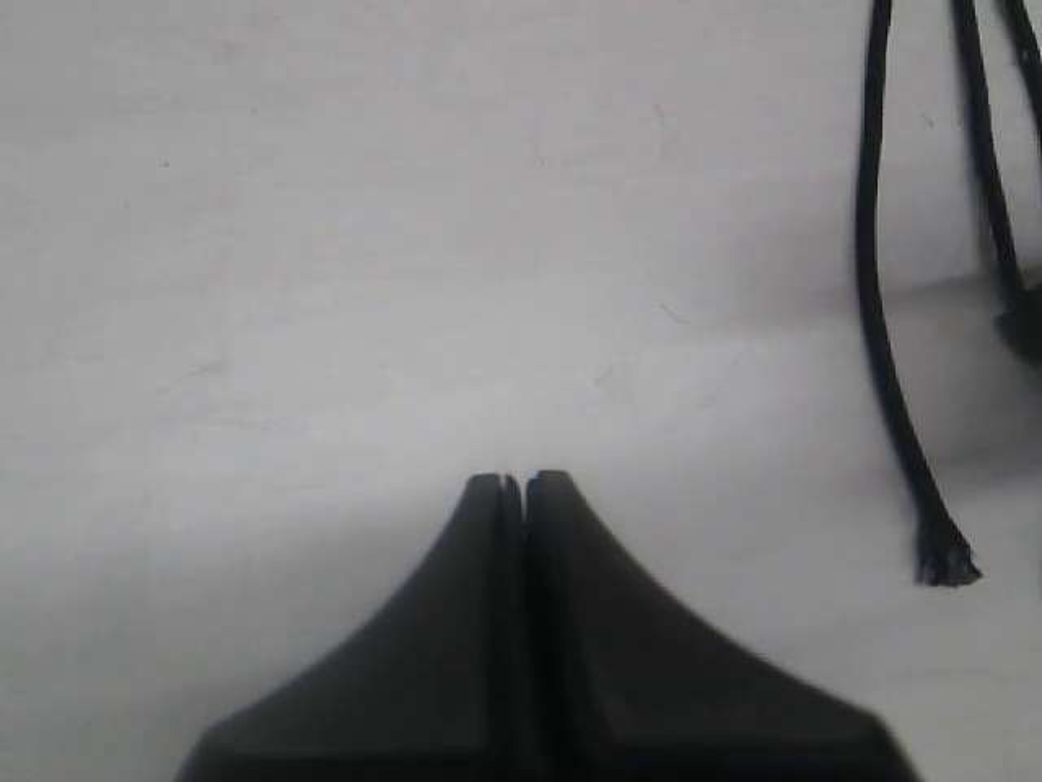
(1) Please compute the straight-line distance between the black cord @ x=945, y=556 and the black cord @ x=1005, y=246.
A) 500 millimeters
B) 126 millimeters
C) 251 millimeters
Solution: B) 126 millimeters
